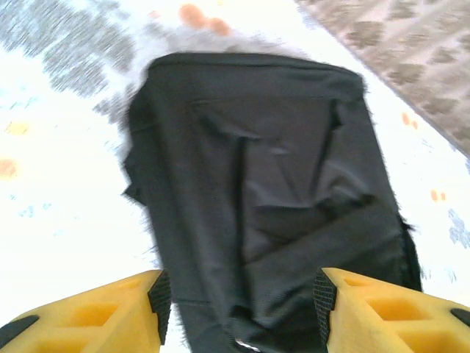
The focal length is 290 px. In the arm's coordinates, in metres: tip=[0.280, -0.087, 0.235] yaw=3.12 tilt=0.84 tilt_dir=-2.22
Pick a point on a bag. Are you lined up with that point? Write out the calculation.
Bag: at (258, 162)
Where the gripper would land, going straight down: (117, 251)
Offset right in the picture ≈ 0.097 m
Offset up in the picture ≈ 0.078 m
Picture right, in the arm's axes = (cos(yaw), sin(yaw)) = (cos(3.12), sin(3.12)) = (-1.000, 0.022)
Picture up, in the arm's axes = (-sin(yaw), cos(yaw)) = (-0.022, -1.000)
Move = offset right × picture right + offset up × picture up = 0.097 × (-1.000, 0.022) + 0.078 × (-0.022, -1.000) = (-0.099, -0.076) m
Target = tip + move = (0.280, -0.087) + (-0.099, -0.076) = (0.181, -0.163) m
Length of the move = √((-0.099)² + (-0.076)²) = 0.125 m
Lined up (within 0.02 m)? 0.125 ≥ 0.02, so no
